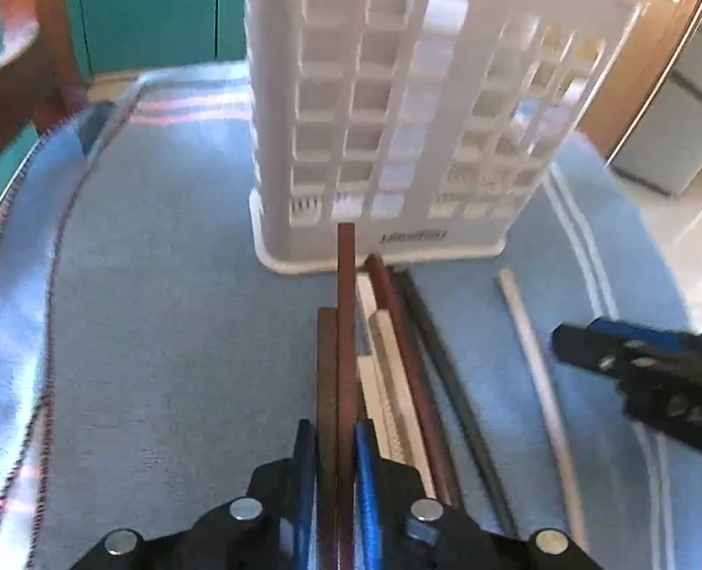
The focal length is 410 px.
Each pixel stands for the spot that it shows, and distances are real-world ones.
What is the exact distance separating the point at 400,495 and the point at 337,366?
57 mm

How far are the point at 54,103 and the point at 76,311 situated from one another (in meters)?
0.14

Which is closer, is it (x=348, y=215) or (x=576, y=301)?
(x=348, y=215)

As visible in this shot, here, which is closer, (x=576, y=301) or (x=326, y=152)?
(x=326, y=152)

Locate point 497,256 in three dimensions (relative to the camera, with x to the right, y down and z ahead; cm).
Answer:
(8.1, -1.7, 21.3)

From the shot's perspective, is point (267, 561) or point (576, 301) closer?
point (267, 561)

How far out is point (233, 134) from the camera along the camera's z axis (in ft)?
0.74

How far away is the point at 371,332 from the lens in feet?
0.56

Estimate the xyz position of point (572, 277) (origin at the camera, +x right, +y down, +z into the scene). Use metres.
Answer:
(0.130, -0.008, 0.214)

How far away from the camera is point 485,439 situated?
153 mm

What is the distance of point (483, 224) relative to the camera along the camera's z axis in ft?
0.64

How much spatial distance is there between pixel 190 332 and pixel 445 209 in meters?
0.12

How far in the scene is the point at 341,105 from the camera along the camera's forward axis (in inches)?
4.77

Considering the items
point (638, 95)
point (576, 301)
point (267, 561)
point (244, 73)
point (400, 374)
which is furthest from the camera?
point (638, 95)

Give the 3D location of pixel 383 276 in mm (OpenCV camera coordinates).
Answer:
(15, -4, 186)

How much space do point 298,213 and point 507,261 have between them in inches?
4.74

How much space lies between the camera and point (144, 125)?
215 mm

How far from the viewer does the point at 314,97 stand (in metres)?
0.12

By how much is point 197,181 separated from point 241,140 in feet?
0.14

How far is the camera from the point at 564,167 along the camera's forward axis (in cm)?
26.9

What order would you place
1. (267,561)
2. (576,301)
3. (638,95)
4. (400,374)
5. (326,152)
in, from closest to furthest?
(267,561) → (326,152) → (400,374) → (576,301) → (638,95)

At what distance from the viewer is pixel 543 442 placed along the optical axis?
15.5 centimetres

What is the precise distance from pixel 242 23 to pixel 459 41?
1.16 m
